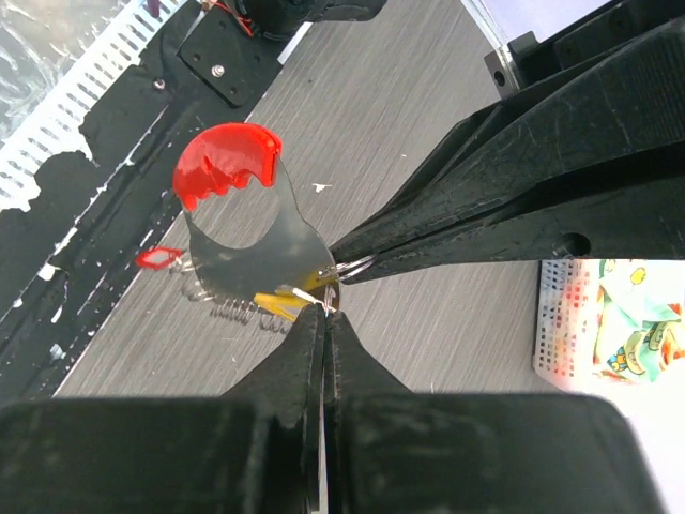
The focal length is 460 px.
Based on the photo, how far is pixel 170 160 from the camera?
15.54 inches

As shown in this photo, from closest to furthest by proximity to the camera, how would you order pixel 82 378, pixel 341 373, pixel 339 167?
1. pixel 341 373
2. pixel 82 378
3. pixel 339 167

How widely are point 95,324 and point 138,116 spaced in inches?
6.84

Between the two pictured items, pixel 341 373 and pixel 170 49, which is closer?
pixel 341 373

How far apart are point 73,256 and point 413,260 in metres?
0.31

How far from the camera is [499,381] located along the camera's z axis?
0.66 metres

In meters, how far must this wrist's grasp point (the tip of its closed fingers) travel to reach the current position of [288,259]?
0.03

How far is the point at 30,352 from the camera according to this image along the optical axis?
342 millimetres

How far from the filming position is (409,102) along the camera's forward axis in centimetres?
54.4

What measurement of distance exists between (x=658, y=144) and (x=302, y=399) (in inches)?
3.57

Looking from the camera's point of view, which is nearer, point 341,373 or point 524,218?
point 341,373

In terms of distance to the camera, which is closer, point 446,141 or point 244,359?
point 446,141

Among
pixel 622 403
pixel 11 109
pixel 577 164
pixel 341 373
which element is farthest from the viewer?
pixel 622 403

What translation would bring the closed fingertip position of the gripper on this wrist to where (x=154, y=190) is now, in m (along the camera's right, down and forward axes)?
(-0.153, -0.077, 0.240)

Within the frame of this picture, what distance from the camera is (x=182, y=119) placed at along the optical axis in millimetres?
399

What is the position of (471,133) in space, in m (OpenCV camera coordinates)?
(0.048, -0.046, 0.173)

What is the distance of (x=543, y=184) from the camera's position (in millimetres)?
129

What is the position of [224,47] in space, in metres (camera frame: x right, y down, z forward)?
(-0.106, -0.187, 0.411)

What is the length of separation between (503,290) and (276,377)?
611 millimetres

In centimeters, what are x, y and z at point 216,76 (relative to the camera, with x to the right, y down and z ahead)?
(-11.2, -16.0, 40.9)

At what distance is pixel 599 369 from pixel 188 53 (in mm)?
733

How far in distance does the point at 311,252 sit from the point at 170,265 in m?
0.27

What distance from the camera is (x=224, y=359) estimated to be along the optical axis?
1.405 feet

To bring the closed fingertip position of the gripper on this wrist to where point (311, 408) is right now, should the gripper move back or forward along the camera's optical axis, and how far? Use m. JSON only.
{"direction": "back", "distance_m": 0.077}

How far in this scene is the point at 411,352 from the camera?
560mm

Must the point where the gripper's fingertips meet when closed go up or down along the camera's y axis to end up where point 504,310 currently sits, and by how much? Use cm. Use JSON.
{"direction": "down", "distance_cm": 5.5}

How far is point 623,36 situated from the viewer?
111 millimetres
